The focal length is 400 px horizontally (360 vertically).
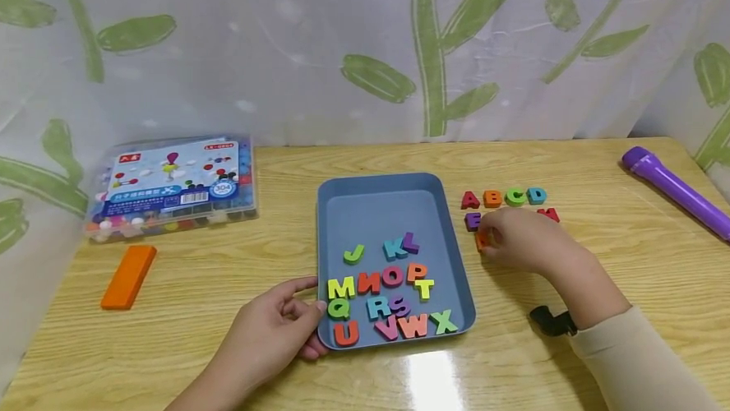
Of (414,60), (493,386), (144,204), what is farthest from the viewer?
(144,204)

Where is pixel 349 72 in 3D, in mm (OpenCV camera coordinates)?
(-22, -202, 546)

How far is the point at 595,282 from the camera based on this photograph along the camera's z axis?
1.344 ft

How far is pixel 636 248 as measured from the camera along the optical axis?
562 mm

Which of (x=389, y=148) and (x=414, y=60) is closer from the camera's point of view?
(x=414, y=60)

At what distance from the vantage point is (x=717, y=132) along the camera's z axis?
606 mm

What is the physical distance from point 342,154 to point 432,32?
294 millimetres

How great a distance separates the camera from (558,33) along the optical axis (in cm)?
50.6

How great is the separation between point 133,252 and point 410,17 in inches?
19.26

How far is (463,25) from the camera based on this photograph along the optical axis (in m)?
0.49

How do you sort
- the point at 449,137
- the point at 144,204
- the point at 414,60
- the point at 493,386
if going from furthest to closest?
1. the point at 449,137
2. the point at 144,204
3. the point at 414,60
4. the point at 493,386

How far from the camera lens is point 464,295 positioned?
1.743 feet

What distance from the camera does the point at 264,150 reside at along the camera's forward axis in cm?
72.3

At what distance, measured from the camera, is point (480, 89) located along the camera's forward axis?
600 millimetres

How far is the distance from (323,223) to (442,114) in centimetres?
27.6

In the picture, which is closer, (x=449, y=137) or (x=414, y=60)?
(x=414, y=60)

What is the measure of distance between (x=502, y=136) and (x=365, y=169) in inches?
10.34

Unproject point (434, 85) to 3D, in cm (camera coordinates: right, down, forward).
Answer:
(10.4, -20.0, 58.3)

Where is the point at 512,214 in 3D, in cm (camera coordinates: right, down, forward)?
(19.1, 1.3, 50.0)

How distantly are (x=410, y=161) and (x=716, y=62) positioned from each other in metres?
0.56

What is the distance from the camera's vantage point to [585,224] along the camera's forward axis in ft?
1.92

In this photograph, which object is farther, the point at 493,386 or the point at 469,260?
the point at 469,260

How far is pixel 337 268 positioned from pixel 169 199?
0.26 metres
